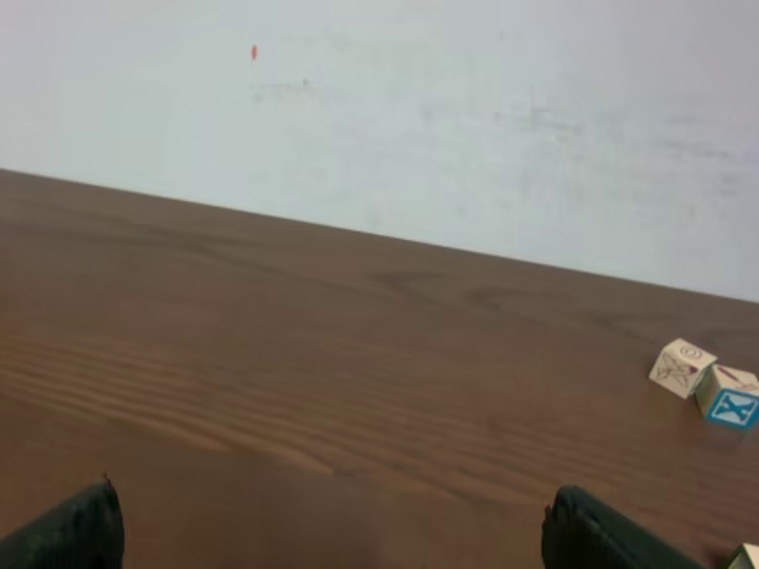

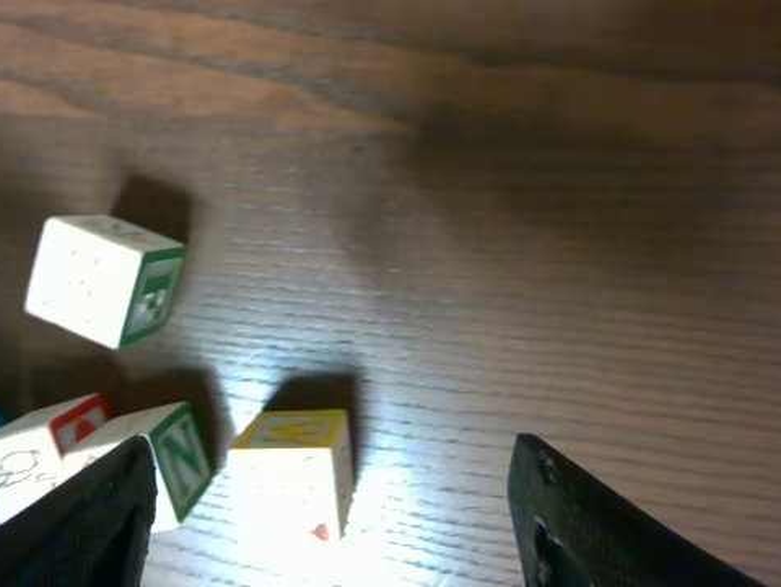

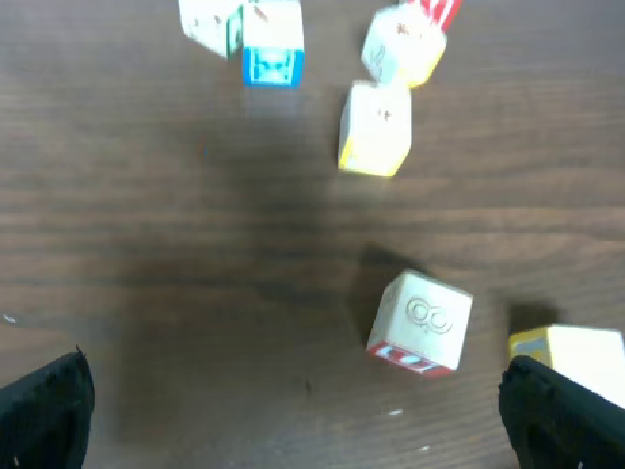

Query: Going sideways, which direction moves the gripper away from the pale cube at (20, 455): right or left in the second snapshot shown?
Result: right
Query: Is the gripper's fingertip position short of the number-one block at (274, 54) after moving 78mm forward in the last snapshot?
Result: yes
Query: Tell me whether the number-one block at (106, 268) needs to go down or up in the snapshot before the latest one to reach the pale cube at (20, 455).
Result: down
